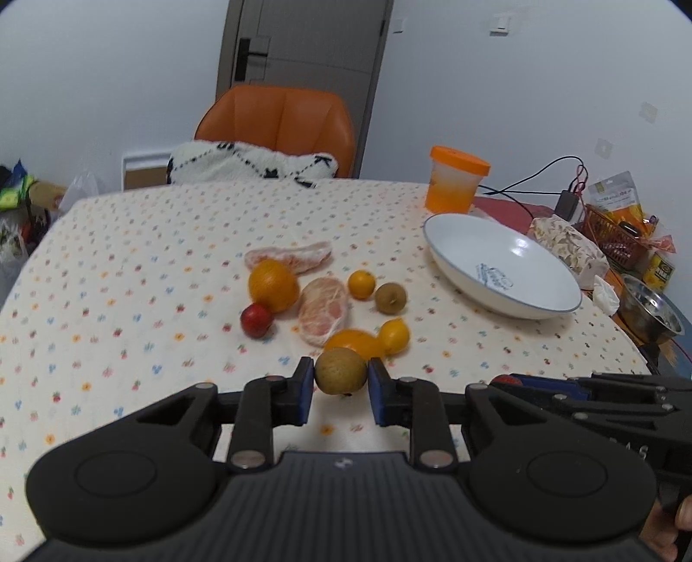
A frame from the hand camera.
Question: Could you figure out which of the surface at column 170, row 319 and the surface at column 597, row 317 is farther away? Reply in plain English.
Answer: Of the surface at column 170, row 319 and the surface at column 597, row 317, the more remote from the camera is the surface at column 597, row 317.

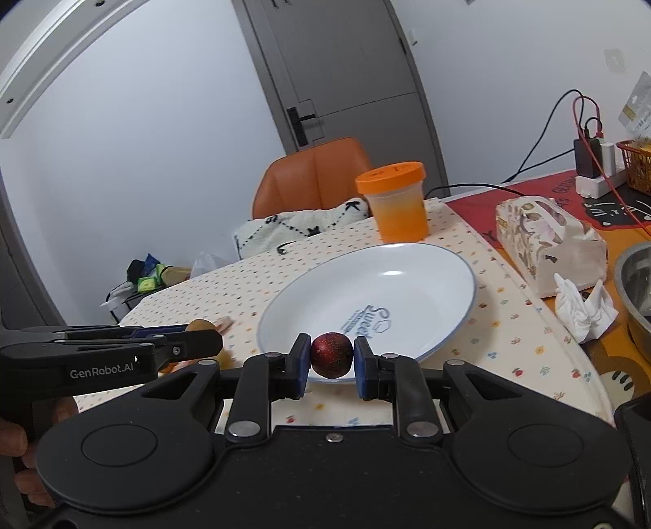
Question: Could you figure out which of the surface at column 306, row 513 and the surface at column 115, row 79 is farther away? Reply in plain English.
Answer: Of the surface at column 306, row 513 and the surface at column 115, row 79, the more remote from the camera is the surface at column 115, row 79.

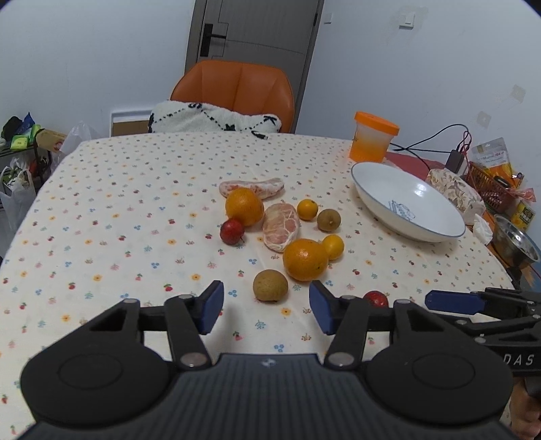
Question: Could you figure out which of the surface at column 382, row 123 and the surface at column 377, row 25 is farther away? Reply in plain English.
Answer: Of the surface at column 382, row 123 and the surface at column 377, row 25, the more remote from the camera is the surface at column 377, row 25.

